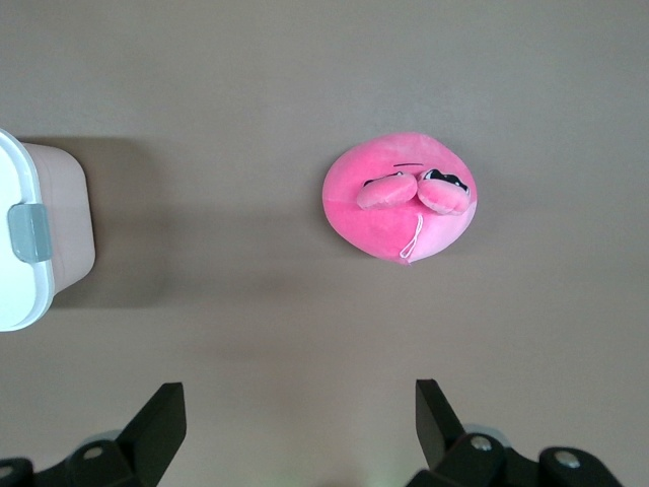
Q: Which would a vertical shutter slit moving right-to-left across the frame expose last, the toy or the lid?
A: the lid
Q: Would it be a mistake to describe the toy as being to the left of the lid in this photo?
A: yes
